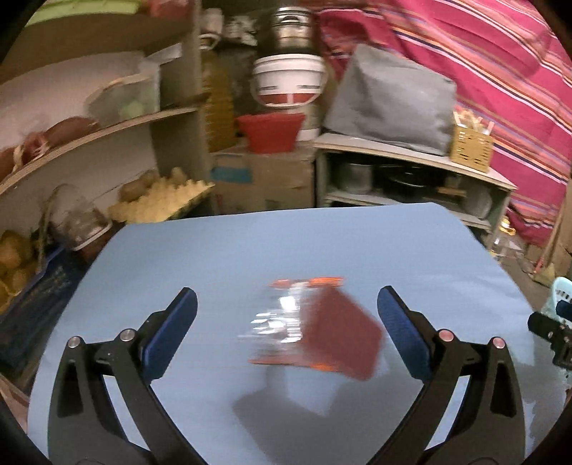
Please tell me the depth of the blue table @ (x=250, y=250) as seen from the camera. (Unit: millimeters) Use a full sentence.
Along the camera's viewing axis, the blue table @ (x=250, y=250) is 319 millimeters out.

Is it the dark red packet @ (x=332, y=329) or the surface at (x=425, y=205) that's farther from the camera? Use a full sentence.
Between the dark red packet @ (x=332, y=329) and the surface at (x=425, y=205), the object deeper in the scene is the surface at (x=425, y=205).

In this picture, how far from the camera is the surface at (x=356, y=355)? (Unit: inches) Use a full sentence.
The depth of the surface at (x=356, y=355) is 6.2 inches.

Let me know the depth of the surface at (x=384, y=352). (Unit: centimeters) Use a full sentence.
Relative to the camera, the surface at (x=384, y=352) sits at a depth of 17.9 centimeters.

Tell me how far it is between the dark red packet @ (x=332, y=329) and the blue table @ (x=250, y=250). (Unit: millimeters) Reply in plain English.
Straight-line distance, the dark red packet @ (x=332, y=329) to the blue table @ (x=250, y=250): 190 millimeters.

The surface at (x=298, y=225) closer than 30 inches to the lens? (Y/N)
Y

